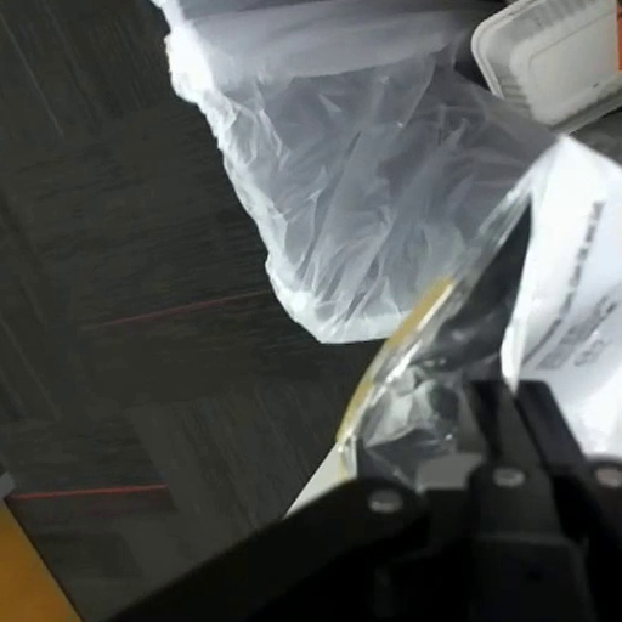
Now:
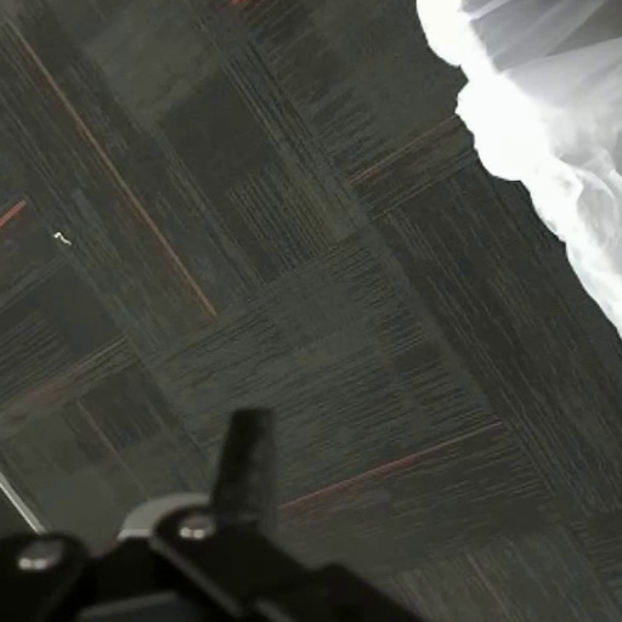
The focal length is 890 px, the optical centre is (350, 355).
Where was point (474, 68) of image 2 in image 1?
[171, 13]
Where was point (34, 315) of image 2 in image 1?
out of view
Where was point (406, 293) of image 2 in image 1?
hidden
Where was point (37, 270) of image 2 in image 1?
out of view
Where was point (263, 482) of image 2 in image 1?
on the gripper
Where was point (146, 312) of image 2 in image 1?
[2, 124]
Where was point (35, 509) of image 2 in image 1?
out of view
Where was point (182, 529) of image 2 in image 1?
on the gripper
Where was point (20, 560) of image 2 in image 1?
on the gripper
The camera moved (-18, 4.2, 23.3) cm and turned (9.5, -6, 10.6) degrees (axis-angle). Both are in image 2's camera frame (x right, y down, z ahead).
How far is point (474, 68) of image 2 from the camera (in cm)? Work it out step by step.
In image 1: (171, 13)
Lens distortion: small
Without the rotation = (171, 13) rotated by (-9.5, 6, -10.6) degrees = (229, 205)
Disparity in x = 229 - 474 = -245 px
Pixels from centre = 229 - 350 = -121 px
Depth = (focal length · move right - pixels from centre · move ahead) / disparity = (890 · (-18) - (-121) · 23.3) / (-245) = (-16020 - (-2819.3)) / (-245) = -13200.7 / (-245) = 53.9 cm
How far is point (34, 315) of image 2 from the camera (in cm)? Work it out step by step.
In image 1: out of view, so can't triangulate
Depth ≈ 195.1 cm
